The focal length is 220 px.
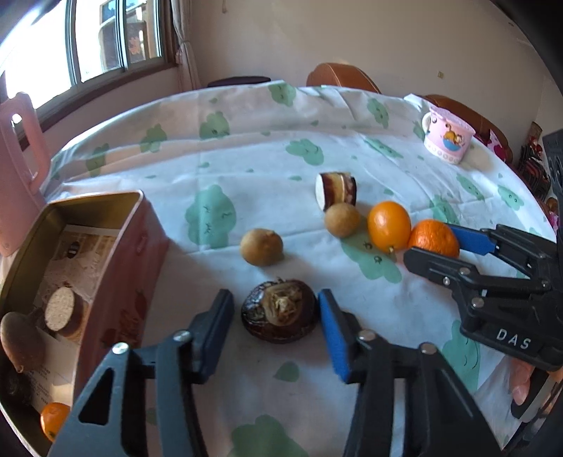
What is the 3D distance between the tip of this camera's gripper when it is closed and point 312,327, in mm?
33

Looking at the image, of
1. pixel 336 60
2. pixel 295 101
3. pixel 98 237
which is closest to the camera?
pixel 98 237

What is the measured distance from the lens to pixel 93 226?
15.2cm

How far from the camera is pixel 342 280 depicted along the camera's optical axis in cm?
13.5

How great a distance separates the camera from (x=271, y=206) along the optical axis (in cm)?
17.8

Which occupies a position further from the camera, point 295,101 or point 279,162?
point 295,101

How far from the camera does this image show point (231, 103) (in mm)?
266

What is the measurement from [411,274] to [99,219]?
10.34 inches

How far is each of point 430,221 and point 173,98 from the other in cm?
36.2

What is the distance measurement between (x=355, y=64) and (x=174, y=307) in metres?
2.561

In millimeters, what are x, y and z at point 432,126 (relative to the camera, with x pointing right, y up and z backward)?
(284, 206, -269)

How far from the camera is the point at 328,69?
1.034 meters

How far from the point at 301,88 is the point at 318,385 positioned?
388mm

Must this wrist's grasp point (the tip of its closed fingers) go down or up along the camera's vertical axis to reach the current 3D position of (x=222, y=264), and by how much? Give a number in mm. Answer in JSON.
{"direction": "up", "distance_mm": 19}

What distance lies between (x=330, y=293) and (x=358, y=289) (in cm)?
3.2

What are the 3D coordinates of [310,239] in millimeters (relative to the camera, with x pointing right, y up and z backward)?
(26, 1, -157)

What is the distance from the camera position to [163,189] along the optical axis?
0.623 feet

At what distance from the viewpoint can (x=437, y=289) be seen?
12.8 centimetres

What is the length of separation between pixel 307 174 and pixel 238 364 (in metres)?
0.182

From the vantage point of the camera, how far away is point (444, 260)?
98 mm

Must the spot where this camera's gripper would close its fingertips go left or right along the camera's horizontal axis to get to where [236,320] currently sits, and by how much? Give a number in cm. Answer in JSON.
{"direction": "left", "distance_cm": 2.2}

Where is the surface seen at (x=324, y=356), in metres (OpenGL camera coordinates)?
(0.027, -0.064, -0.104)

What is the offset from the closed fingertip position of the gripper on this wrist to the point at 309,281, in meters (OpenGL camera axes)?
(0.022, 0.009, -0.004)

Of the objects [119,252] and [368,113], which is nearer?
[119,252]

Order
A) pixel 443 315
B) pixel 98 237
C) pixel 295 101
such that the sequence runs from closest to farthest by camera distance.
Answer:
pixel 443 315, pixel 98 237, pixel 295 101

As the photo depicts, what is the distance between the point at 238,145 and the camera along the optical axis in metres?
0.251
